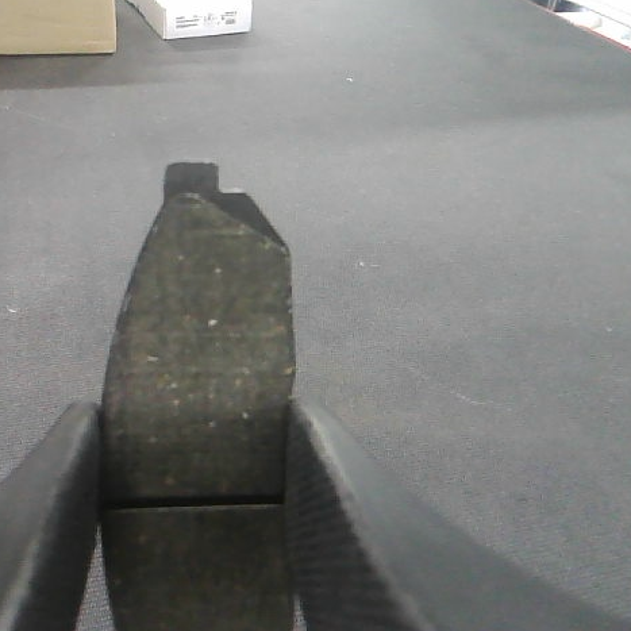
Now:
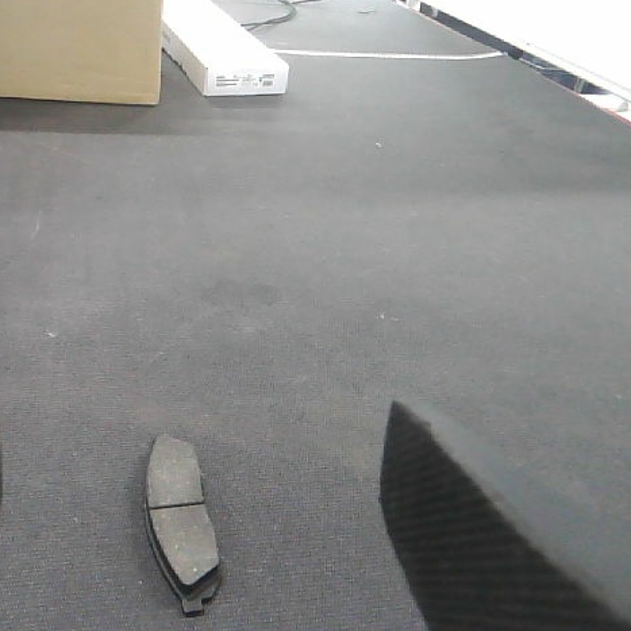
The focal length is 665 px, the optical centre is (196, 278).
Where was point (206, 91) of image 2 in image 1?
[165, 34]
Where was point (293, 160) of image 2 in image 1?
[261, 102]
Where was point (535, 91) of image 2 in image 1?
[509, 11]
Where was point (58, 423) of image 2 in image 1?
[24, 406]
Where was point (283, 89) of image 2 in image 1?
[247, 27]
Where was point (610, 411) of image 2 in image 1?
[601, 345]
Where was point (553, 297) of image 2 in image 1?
[537, 229]
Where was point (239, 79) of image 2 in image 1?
[200, 18]
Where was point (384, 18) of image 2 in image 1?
out of view
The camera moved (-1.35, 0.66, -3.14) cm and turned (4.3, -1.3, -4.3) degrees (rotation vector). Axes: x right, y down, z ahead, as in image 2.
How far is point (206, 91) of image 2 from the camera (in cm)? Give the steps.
In image 1: (165, 34)
Lens distortion: small
Without the rotation = (165, 34) rotated by (-4.3, 1.3, 4.3) degrees = (197, 88)
Parallax in x = 197 - 206 = -9 px, too small to triangulate
Depth: about 103.1 cm
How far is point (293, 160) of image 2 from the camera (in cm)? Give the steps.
In image 1: (261, 102)
Lens distortion: small
Without the rotation = (261, 102) rotated by (-4.3, 1.3, 4.3) degrees = (286, 160)
Parallax in x = 286 - 293 = -7 px, too small to triangulate
Depth: about 84.9 cm
